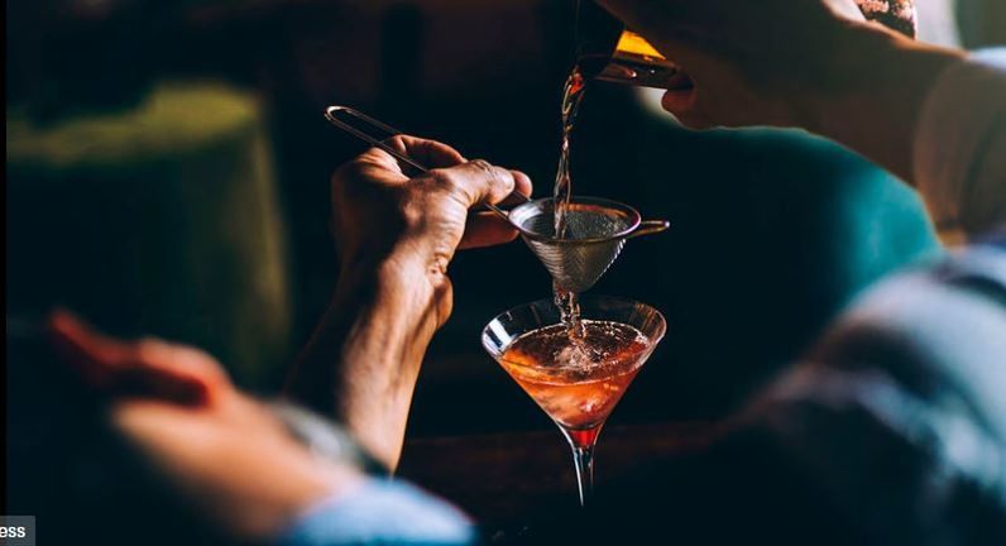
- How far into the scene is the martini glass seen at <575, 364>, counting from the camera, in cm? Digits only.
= 75.1
